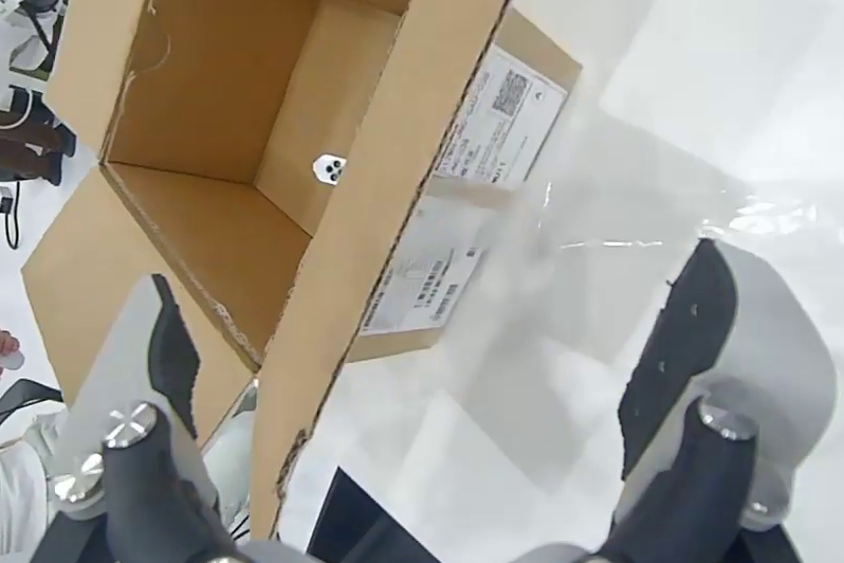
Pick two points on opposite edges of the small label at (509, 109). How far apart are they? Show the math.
Real size ≈ 7.4 cm
Edge pixels: (473, 181), (530, 68)
Apparent size = √((530 - 473)² + (181 - 68)²) = 127 px
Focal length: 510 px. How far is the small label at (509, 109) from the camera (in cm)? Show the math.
Distance from the camera = focal length · real size / apparent size = 510 · 7.4 / 127 = 29.7 cm
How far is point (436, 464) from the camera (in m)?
0.40
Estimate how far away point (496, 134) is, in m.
0.30
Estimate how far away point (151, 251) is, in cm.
35.2
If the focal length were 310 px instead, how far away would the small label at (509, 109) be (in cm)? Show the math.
Distance from the camera = focal length · real size / apparent size = 310 · 7.4 / 127 = 18.1 cm
